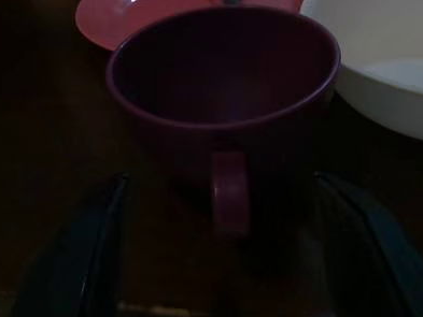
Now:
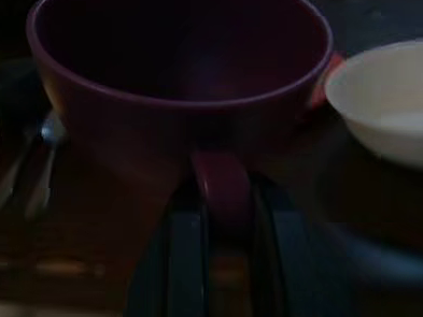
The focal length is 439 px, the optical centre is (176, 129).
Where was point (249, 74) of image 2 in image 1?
moved
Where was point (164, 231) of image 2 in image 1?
on the gripper
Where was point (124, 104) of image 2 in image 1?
moved
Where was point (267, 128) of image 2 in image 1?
on the gripper
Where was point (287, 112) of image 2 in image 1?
on the gripper
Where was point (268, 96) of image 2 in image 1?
on the gripper
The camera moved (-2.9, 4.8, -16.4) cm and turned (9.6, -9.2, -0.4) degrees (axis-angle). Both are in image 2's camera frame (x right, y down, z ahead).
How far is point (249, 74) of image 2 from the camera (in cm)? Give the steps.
In image 1: it moved, so can't triangulate
Depth by eye ≈ 16.8 cm
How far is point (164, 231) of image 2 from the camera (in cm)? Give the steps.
In image 1: it moves with the camera, so can't triangulate
Depth by eye ≈ 8.2 cm
